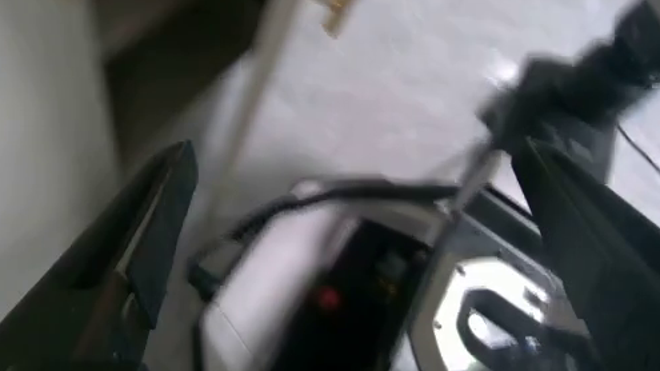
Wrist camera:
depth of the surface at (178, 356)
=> Estimated at 73.6 centimetres.
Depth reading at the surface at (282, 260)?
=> It's 56.4 centimetres away.
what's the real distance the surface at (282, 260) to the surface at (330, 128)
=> The distance is about 41.2 centimetres.
